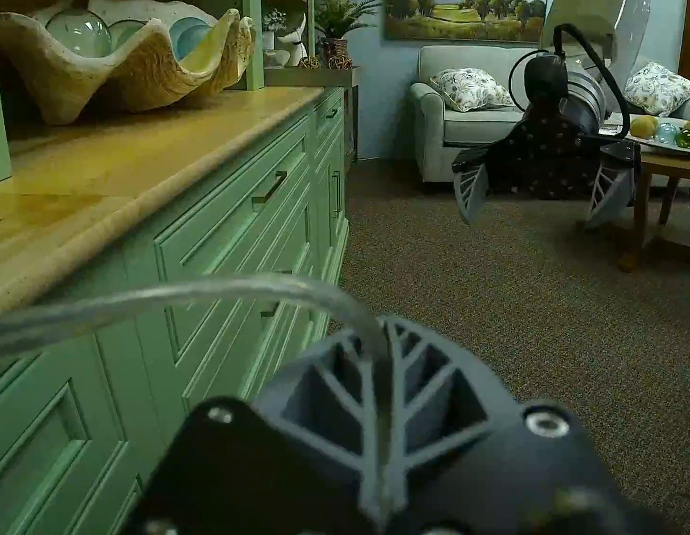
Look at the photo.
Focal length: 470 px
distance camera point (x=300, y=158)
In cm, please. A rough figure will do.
Close to 110 centimeters.
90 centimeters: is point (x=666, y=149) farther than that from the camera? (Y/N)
Y
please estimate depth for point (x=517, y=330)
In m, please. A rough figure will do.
Depth: 1.52 meters.
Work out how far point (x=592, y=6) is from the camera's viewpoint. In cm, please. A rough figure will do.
42 centimeters, roughly.
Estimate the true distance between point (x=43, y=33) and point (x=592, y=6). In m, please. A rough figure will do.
Straight line: 0.64 meters.
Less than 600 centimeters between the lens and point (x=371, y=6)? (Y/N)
Y
